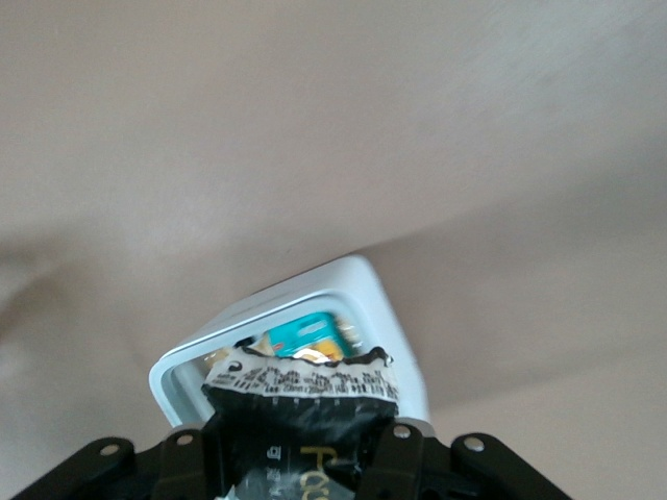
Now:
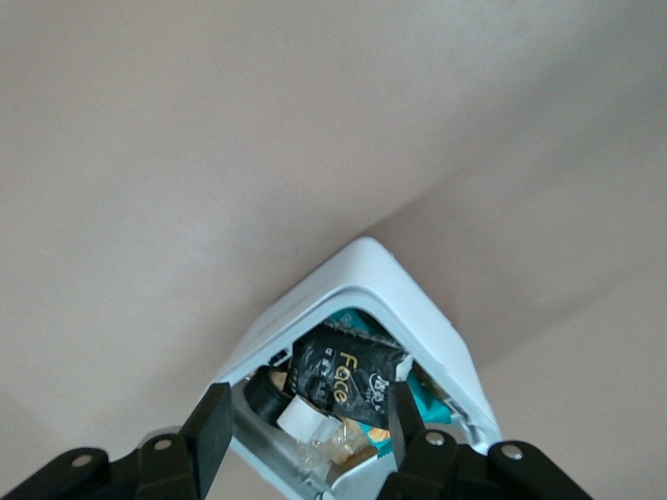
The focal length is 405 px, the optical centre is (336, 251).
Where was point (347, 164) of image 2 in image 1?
[360, 182]
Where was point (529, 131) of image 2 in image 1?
[535, 201]
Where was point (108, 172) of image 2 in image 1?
[133, 125]
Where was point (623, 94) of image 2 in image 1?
[626, 192]
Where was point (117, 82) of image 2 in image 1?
[168, 45]
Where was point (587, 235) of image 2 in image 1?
[562, 312]
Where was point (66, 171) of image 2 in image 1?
[92, 112]
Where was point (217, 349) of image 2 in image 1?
[183, 324]
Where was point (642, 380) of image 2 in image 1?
[579, 466]
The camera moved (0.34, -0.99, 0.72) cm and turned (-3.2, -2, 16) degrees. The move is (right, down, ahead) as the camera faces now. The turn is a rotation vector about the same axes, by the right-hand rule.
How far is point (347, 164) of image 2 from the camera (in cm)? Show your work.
Same point in image 1: (360, 182)
Lens distortion: small
Without the rotation = (360, 182) rotated by (3.2, 2, -16) degrees = (351, 153)
Disparity in y = 153 - 164 = -11 px
Pixels from centre = 153 - 251 = -98 px
Depth = (focal length * move down - pixels from centre * move ahead) / disparity = (405 * (-0.99) - (-98) * 0.72) / (-11) = (-400.95 - (-70.56)) / (-11) = -330.39 / (-11) = 30.0 cm
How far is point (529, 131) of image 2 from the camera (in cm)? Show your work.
Same point in image 1: (535, 201)
Lens distortion: small
Without the rotation = (535, 201) rotated by (3.2, 2, -16) degrees = (530, 120)
Disparity in y = 120 - 131 = -11 px
Pixels from centre = 120 - 251 = -131 px
Depth = (focal length * move down - pixels from centre * move ahead) / disparity = (405 * (-0.99) - (-131) * 0.72) / (-11) = (-400.95 - (-94.32)) / (-11) = -306.63 / (-11) = 27.9 cm
